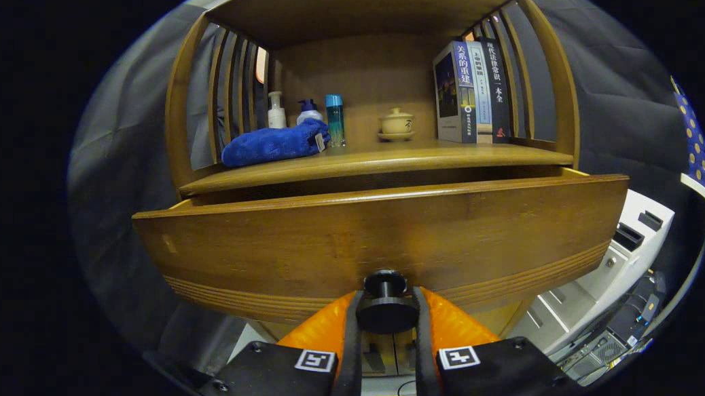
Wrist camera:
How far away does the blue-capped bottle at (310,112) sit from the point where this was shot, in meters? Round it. ~0.49 m
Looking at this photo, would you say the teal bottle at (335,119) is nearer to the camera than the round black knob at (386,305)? no
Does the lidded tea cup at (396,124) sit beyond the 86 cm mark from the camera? no
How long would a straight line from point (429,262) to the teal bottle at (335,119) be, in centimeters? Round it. ~46 cm
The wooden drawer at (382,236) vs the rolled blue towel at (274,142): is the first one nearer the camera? yes
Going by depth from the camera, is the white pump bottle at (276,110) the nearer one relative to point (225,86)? no
